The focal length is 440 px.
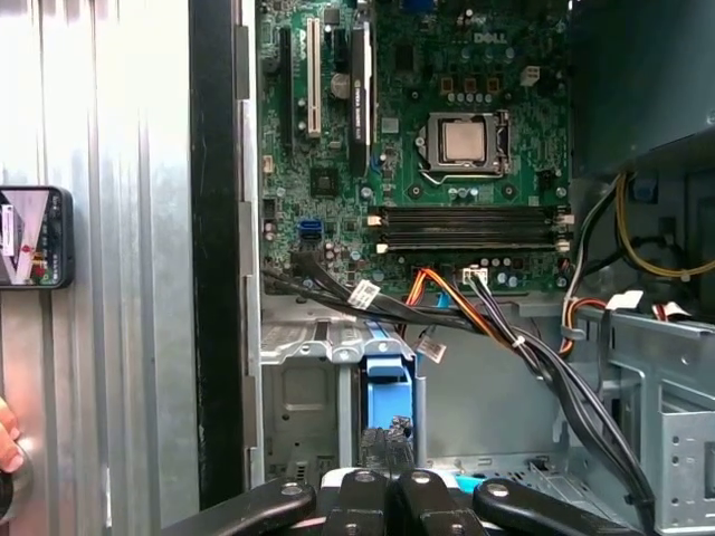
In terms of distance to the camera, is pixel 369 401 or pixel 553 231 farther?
pixel 553 231

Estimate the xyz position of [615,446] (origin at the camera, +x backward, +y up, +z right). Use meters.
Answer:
(-0.256, -0.101, 0.151)

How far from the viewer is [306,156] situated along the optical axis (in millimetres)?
340

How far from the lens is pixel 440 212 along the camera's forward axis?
0.341 metres

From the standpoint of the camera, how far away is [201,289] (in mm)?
184

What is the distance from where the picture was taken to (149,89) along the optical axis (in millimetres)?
348

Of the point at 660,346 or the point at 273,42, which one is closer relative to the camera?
the point at 660,346

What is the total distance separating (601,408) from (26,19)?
0.502 meters

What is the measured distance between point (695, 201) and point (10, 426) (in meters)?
0.581

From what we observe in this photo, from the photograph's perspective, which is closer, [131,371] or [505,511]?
[505,511]

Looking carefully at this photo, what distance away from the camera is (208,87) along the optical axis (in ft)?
0.598

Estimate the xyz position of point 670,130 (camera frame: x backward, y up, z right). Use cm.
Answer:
(-25.5, 8.4, 18.3)

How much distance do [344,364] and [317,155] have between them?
190 millimetres

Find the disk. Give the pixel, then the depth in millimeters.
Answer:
[388,385], 208 millimeters

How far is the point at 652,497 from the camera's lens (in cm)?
24.0

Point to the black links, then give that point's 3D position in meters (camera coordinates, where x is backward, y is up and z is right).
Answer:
[380,496], at (-0.102, -0.052, 0.005)

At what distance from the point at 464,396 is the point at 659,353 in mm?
156

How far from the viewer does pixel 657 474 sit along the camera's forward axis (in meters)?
0.216

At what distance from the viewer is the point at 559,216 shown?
0.340 metres
